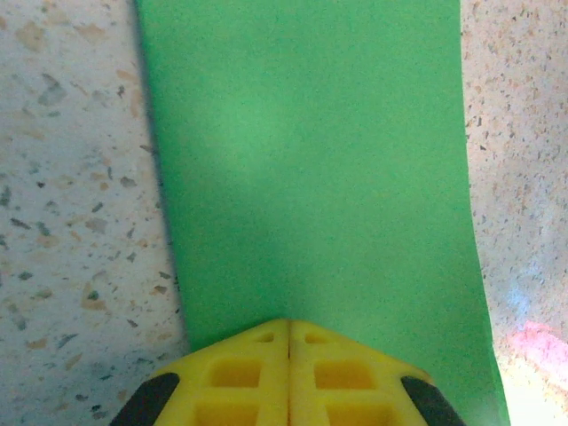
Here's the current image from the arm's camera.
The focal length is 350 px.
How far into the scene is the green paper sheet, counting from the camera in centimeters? 8.8 cm
